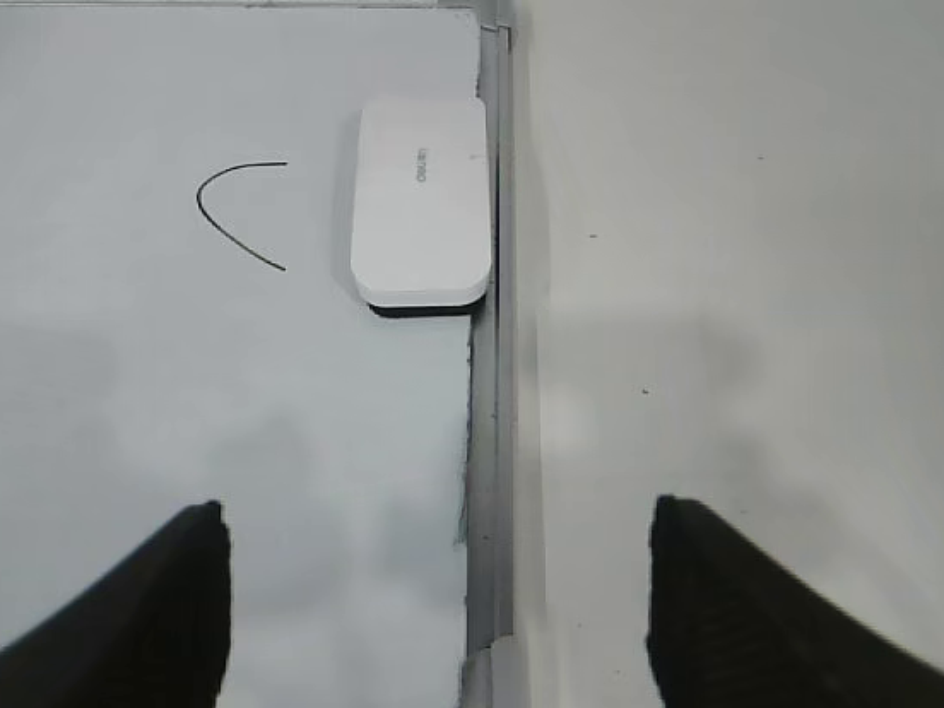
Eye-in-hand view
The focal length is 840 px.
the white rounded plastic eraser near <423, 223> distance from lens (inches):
15
